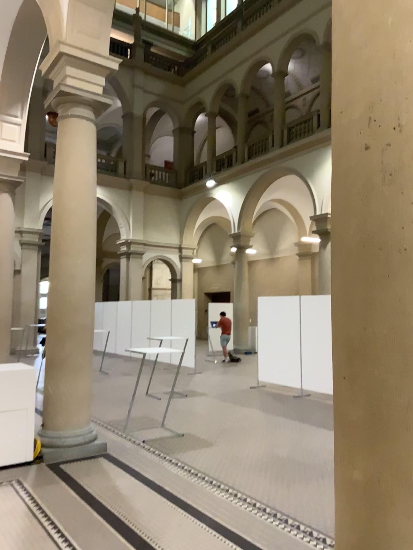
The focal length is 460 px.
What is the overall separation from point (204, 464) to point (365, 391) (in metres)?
3.26

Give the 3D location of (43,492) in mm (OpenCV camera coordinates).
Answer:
(-1388, 1906, 3928)

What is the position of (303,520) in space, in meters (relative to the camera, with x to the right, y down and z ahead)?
(0.74, 1.91, 3.51)

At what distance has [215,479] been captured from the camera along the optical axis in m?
4.27

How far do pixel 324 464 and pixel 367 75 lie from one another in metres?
3.94

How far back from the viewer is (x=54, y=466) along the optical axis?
4551 millimetres

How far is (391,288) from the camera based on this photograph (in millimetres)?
1765

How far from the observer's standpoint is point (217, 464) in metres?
4.65

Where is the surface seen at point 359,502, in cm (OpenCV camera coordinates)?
(61, 93, 183)

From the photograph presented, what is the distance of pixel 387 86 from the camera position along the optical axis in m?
1.87

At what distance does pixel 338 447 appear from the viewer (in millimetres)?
1932

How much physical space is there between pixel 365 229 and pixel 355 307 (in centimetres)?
32

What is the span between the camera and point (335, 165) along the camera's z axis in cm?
205

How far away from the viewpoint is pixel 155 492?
398 cm

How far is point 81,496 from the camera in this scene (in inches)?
152
